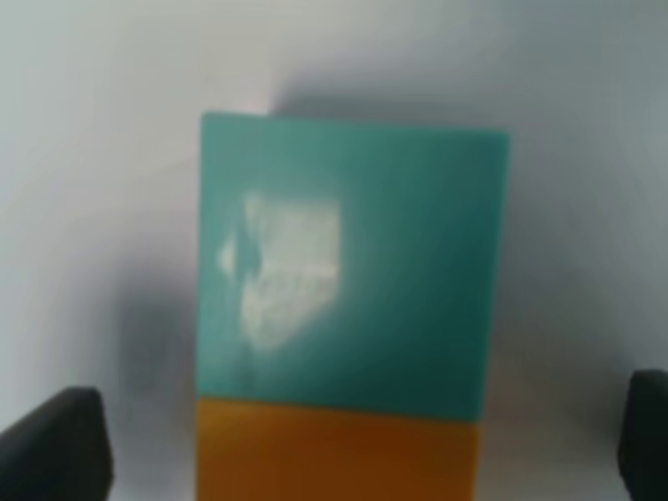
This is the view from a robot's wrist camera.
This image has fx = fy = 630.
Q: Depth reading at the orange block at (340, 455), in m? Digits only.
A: 0.098
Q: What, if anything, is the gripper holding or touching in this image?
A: Nothing that can be seen.
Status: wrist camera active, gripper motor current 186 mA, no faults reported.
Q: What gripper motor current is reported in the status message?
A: 186 mA
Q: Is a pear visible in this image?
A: No, there is no pear in view.
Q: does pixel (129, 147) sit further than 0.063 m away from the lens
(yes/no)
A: yes
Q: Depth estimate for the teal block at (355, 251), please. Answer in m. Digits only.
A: 0.093
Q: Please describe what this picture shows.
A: The picture is a blurry close-up of a glossy teal block-like shape with an orange section directly below it, set against a greyish surface, with dark gripper fingers at the lower left and right edges.
